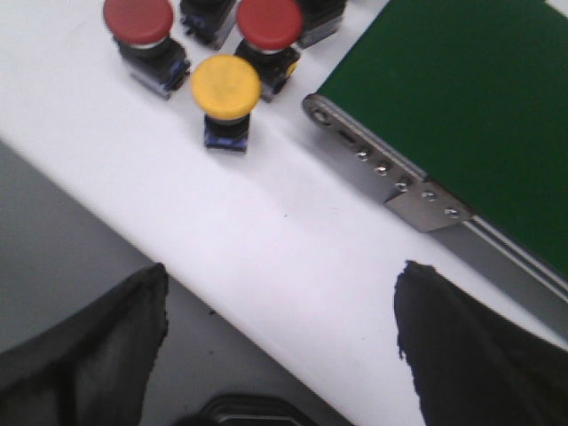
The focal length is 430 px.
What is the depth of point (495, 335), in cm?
8.0
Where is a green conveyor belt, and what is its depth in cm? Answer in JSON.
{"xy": [458, 82], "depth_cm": 25.9}
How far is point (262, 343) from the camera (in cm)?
28.2
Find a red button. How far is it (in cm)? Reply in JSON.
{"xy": [269, 22], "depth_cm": 24.7}
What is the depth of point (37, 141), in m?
0.29
